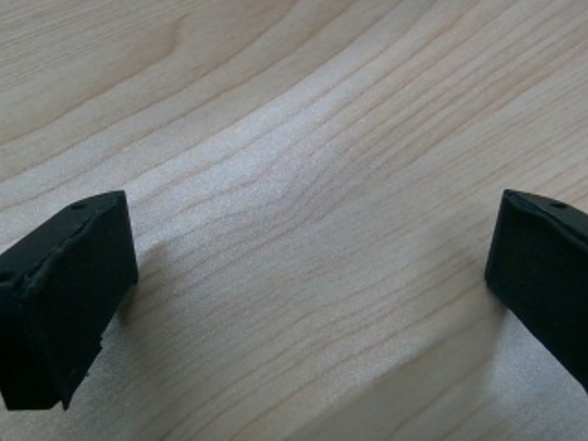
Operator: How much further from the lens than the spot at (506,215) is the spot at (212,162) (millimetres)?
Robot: 30
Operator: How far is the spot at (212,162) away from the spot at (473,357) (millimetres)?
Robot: 86
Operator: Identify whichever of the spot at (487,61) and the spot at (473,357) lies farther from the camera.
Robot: spot at (487,61)
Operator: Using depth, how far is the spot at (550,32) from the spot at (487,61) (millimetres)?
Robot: 29
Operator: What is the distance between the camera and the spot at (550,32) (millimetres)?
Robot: 143
